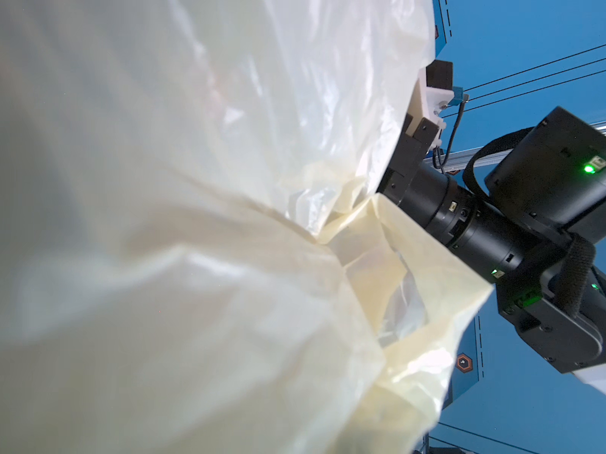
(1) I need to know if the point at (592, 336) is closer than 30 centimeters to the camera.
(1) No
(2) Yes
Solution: 2
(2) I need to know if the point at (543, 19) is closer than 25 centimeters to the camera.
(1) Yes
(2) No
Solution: 2
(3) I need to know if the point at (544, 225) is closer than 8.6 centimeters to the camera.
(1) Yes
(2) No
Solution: 2
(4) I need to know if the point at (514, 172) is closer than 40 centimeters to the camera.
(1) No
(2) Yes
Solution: 2
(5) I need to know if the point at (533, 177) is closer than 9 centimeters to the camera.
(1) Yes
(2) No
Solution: 2
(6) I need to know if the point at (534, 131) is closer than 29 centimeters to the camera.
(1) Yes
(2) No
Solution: 1
